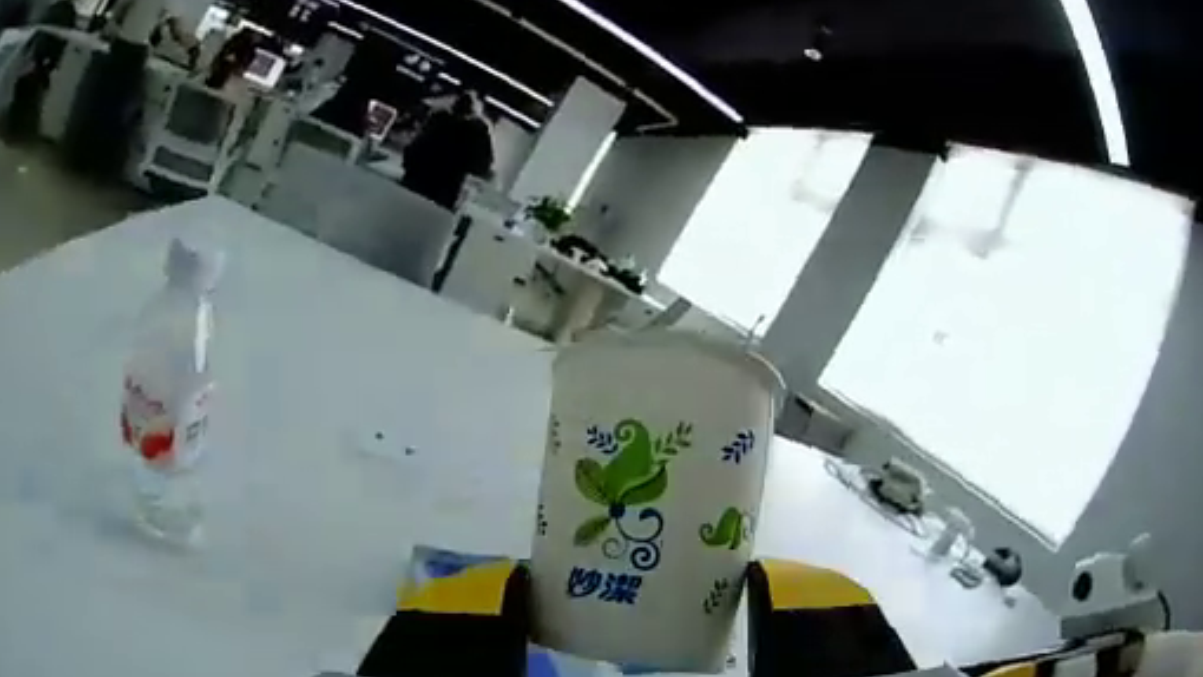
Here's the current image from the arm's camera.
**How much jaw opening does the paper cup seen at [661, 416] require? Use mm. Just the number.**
50

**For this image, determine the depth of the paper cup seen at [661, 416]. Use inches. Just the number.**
4.1

